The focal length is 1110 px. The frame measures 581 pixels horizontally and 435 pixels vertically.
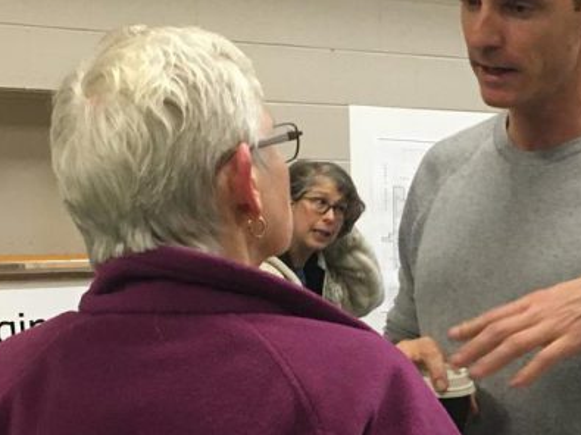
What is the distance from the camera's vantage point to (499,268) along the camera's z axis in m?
1.42

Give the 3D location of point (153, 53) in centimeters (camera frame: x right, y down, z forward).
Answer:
(-13, -16, 106)

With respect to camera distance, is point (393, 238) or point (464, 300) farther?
point (393, 238)

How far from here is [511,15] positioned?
1.35 metres

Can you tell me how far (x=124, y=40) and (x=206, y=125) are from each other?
5.2 inches

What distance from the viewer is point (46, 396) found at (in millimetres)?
1023

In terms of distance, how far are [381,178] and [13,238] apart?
1.36 m

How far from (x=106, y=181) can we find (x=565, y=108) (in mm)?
635

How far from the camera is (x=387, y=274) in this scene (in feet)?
14.1

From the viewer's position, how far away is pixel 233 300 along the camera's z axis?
0.99m

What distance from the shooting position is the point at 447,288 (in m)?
1.48

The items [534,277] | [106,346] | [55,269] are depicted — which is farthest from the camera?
[55,269]

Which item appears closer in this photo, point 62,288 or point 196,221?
point 196,221

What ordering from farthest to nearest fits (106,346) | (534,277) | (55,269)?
(55,269) > (534,277) > (106,346)

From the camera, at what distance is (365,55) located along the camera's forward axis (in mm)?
4246

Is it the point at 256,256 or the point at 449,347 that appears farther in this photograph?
the point at 449,347

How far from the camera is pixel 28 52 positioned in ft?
12.2

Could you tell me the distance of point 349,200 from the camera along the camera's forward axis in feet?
12.7

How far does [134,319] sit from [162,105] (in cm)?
20

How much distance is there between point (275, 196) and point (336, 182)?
2.71 m

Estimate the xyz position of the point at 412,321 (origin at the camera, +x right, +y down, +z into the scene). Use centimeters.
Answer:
(18, 15, 165)

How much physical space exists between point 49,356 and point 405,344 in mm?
535

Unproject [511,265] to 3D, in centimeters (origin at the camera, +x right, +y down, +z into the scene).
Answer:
(28, 6, 141)
